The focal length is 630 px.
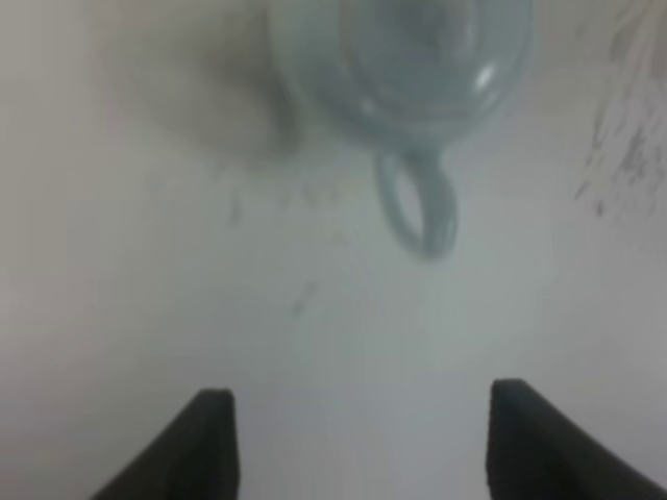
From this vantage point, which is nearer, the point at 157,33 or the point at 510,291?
the point at 157,33

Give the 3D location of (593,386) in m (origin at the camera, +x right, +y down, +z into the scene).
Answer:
(0.114, 0.060, 0.285)

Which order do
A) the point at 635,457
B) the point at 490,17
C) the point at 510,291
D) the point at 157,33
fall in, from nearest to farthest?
the point at 157,33 < the point at 490,17 < the point at 510,291 < the point at 635,457

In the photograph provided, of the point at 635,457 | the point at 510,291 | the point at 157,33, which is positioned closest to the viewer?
the point at 157,33

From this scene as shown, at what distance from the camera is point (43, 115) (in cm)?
20.2

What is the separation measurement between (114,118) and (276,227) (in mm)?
65

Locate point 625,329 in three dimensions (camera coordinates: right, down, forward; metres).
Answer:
(0.127, 0.034, 0.281)

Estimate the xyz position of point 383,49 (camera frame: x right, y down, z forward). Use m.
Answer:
(0.016, -0.071, 0.223)

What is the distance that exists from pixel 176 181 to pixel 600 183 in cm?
16.7

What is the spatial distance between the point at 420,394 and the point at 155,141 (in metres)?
0.145

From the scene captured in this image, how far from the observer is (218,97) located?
0.213 metres

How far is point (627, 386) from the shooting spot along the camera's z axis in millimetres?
289

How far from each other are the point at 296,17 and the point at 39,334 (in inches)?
5.48

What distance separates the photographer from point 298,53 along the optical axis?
0.707ft

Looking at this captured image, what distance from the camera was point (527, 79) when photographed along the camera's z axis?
24.0cm

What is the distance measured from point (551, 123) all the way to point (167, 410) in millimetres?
183

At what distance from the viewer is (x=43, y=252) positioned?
8.41 inches

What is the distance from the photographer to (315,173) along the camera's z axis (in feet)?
0.749

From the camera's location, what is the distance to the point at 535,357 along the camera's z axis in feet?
0.895

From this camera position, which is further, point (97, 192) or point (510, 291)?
point (510, 291)

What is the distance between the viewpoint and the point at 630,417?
0.965 ft

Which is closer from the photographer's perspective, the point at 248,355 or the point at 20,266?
the point at 20,266

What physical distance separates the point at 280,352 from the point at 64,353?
7.7 cm
